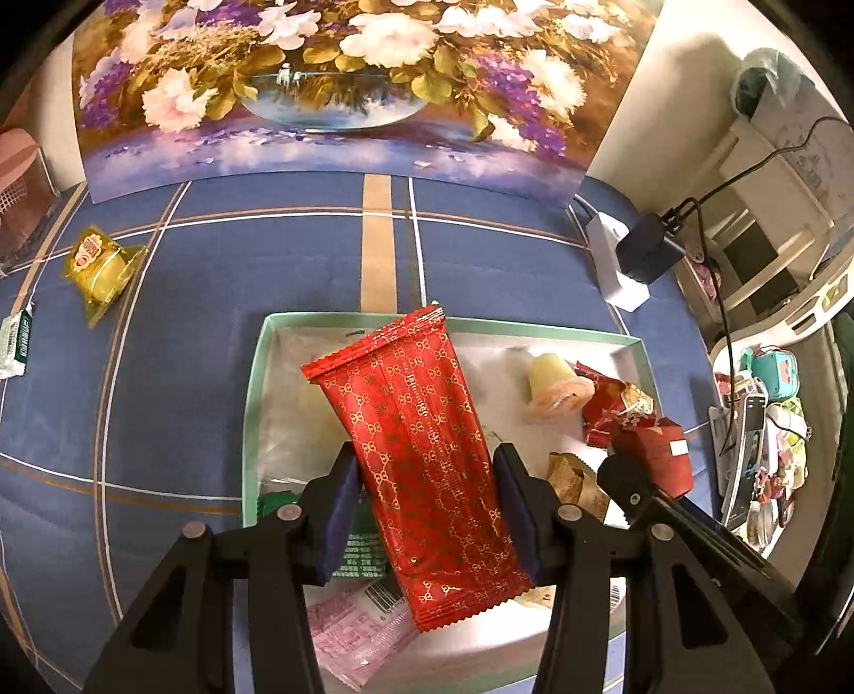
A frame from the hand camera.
object width the long red patterned snack packet (inches) = 2
the green-rimmed white tray vs the long red patterned snack packet farther = green-rimmed white tray
3D distance between the green-rimmed white tray near (250, 405) and the long red patterned snack packet near (421, 470) (inches) = 4
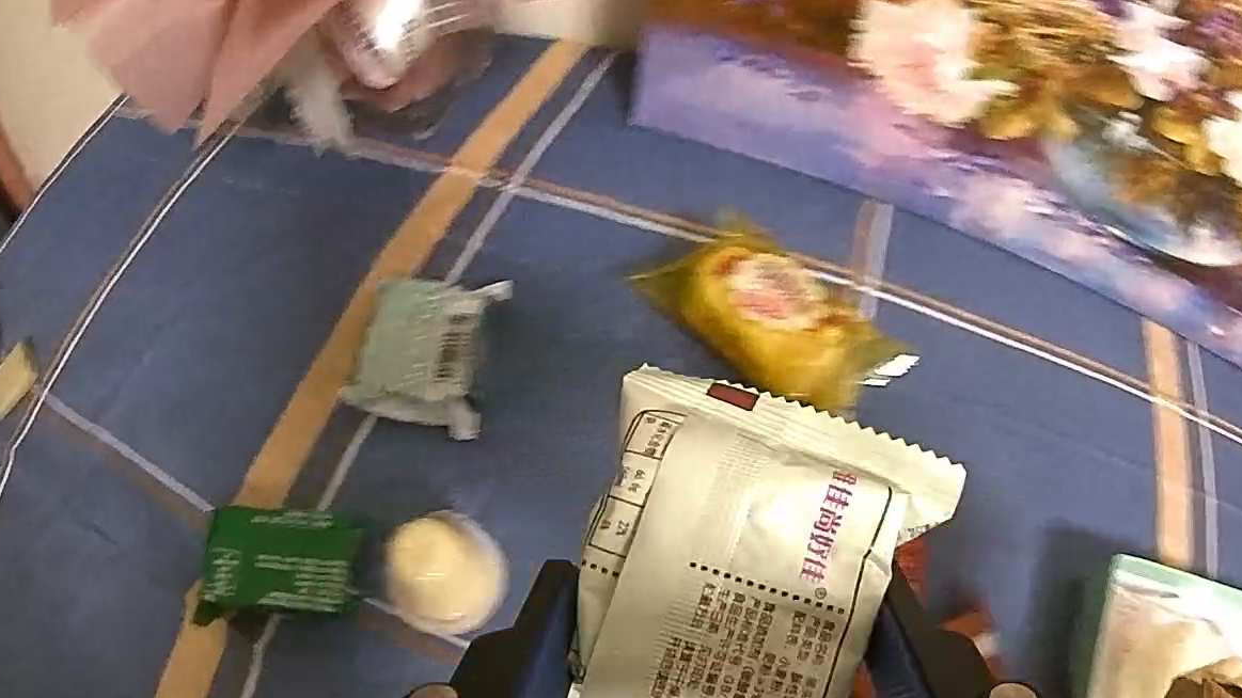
object width the yellow packet near (780, 317) (inches) = 2
the jelly cup vs the yellow packet near (780, 317) farther = yellow packet
3D distance between the white snack packet near (751, 584) and the pale green packet near (421, 359) (inches) = 8
